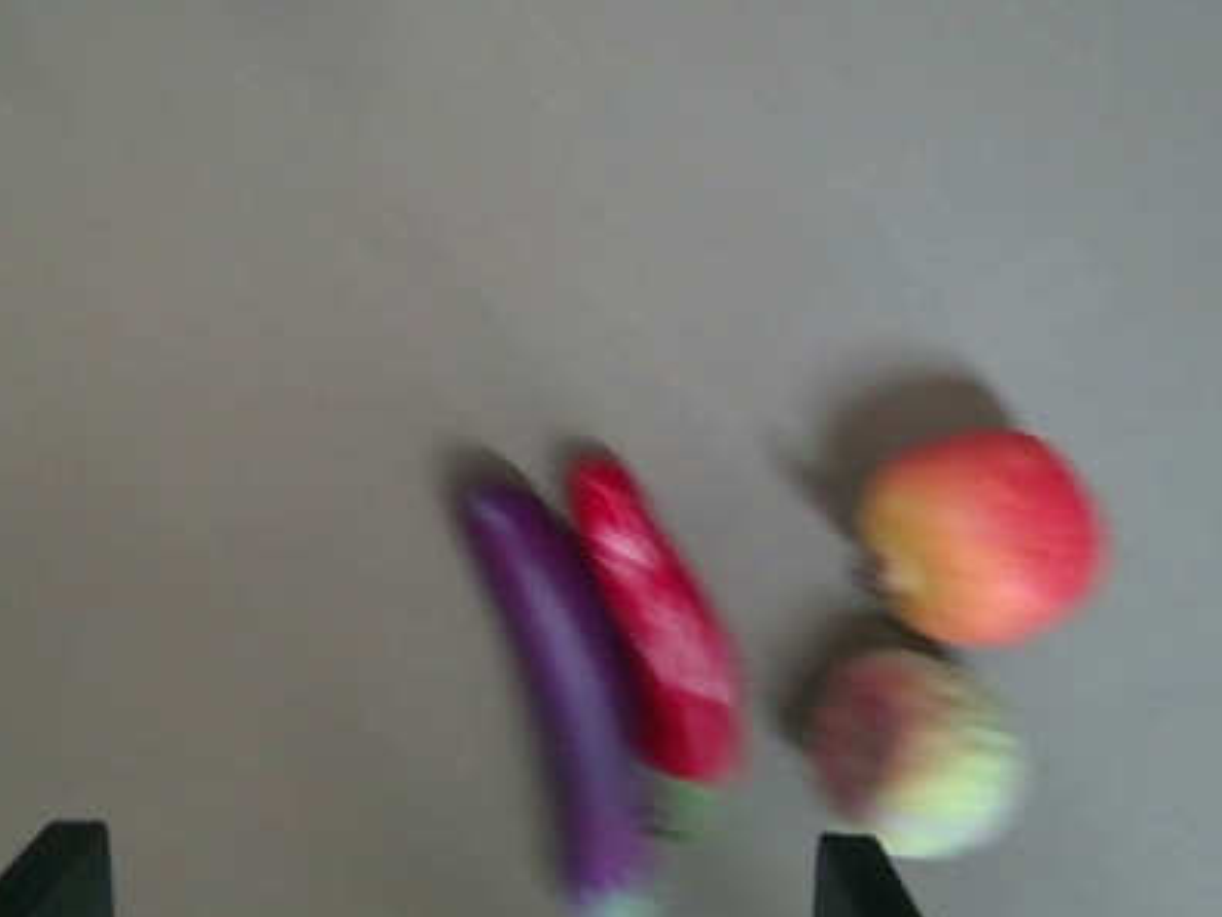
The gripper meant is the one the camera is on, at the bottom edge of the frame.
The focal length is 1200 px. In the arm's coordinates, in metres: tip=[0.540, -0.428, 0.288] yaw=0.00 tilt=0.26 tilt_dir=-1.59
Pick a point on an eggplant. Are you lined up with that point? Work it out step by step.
Eggplant: pixel (563, 696)
Spot straight below the gripper: (514, 342)
Gap right in the picture ≈ 0.015 m
Gap up in the picture ≈ -0.137 m
Picture right, in the arm's axes = (cos(yaw), sin(yaw)) = (cos(0.00), sin(0.00)) = (1.000, 0.000)
Picture up, in the arm's axes = (-sin(yaw), cos(yaw)) = (0.000, 1.000)
Move = gap right × picture right + gap up × picture up = 0.015 × (1.000, 0.000) + (-0.137) × (0.000, 1.000) = (0.015, -0.137) m
Target = tip + move = (0.540, -0.428) + (0.015, -0.137) = (0.555, -0.565) m
Length of the move = √(0.015² + (-0.137)²) = 0.138 m
Lined up (within 0.02 m)? 0.138 ≥ 0.02, so no
